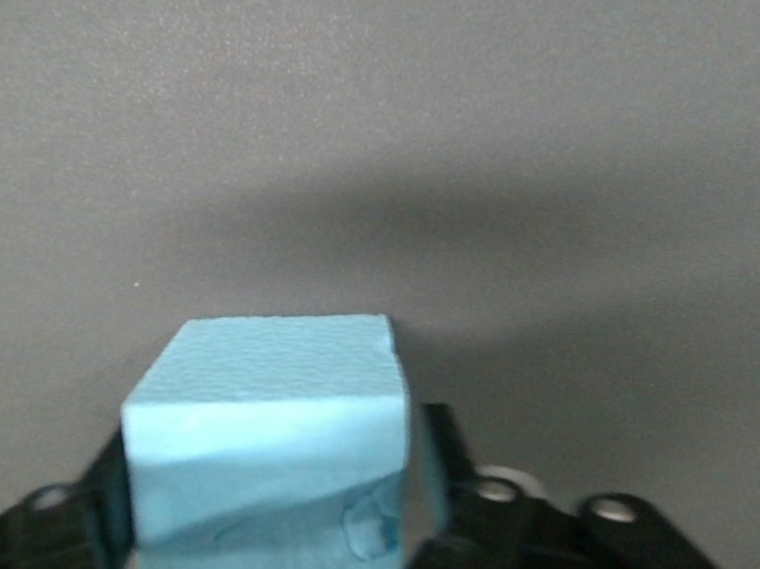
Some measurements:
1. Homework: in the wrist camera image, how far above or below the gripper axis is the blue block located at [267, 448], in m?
0.024 m up
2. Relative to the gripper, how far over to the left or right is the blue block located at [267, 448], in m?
0.002 m to the left
